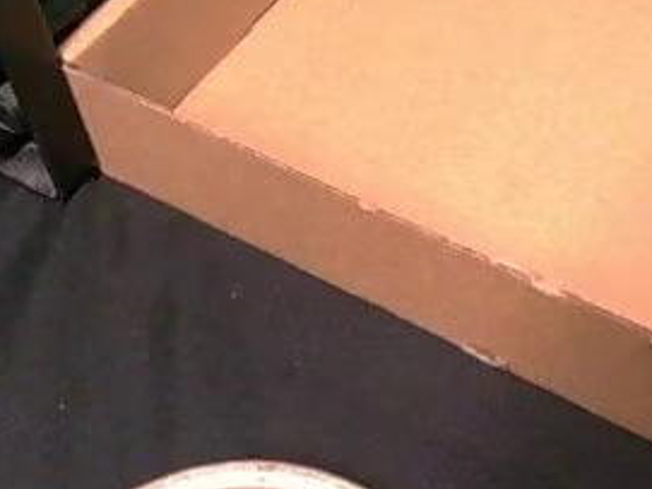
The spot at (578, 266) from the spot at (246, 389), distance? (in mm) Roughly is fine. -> Roughly 88 mm.
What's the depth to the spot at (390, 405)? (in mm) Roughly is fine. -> Roughly 215 mm.
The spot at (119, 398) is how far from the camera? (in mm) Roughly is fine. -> Roughly 222 mm.
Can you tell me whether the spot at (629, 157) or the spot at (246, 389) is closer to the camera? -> The spot at (246, 389).
